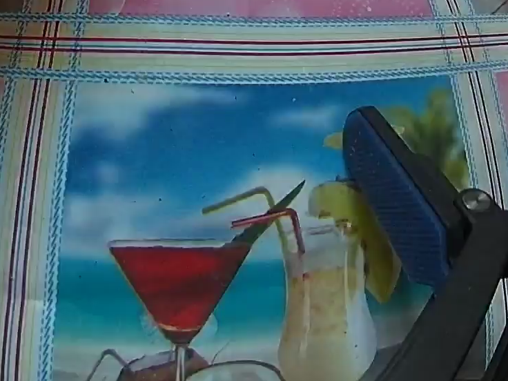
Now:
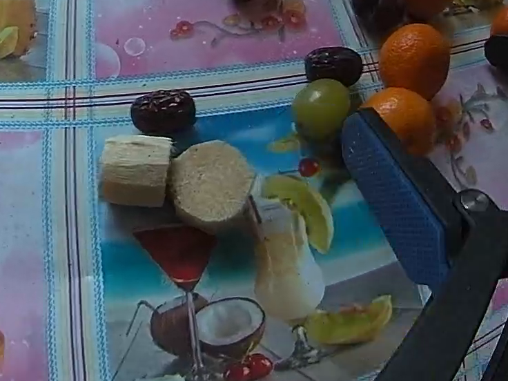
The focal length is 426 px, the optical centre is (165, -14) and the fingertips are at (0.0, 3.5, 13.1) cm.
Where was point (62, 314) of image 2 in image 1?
out of view
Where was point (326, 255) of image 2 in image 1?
[386, 305]
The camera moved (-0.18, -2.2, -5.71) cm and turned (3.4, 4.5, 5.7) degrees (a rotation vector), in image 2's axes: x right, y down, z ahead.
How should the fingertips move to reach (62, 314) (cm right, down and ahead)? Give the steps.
Same point in image 1: out of view, so can't triangulate
Depth by eye ~ 12.1 cm
Right of the camera ~ -3.8 cm
Down from the camera ~ 12.2 cm
From the fingertips = (right, down, depth) - fingertips = (-3.8, 12.2, 12.1) - (0.0, 3.5, 13.1) = (-3.8, 8.7, -1.0) cm
Between the fingers? no
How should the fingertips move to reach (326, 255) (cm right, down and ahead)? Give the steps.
Same point in image 1: (386, 305)
Lens distortion: too large to triangulate
Depth by eye ~ 13.6 cm
Right of the camera ~ 6.4 cm
Down from the camera ~ 10.7 cm
From the fingertips = (right, down, depth) - fingertips = (6.4, 10.7, 13.6) - (0.0, 3.5, 13.1) = (6.4, 7.2, 0.5) cm
Between the fingers? no
